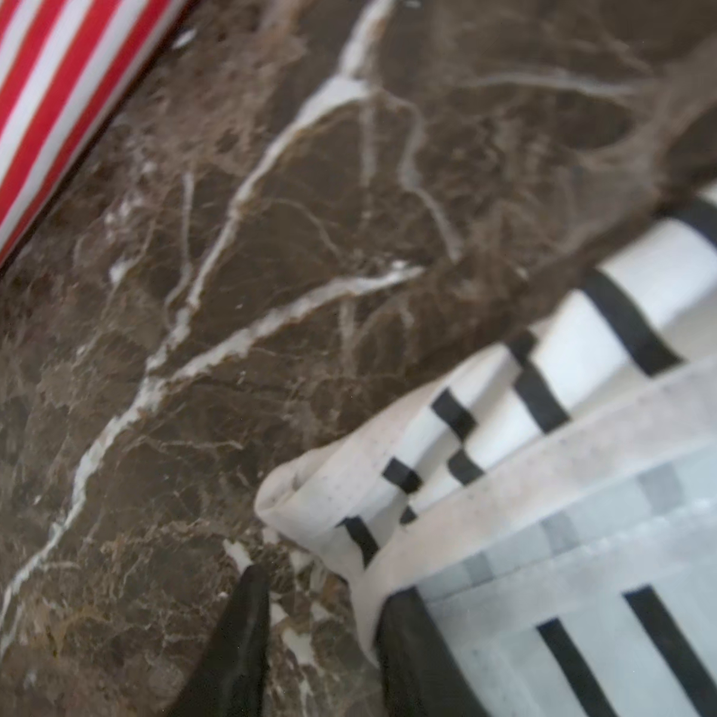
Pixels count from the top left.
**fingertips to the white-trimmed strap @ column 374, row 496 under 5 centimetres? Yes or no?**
Yes.

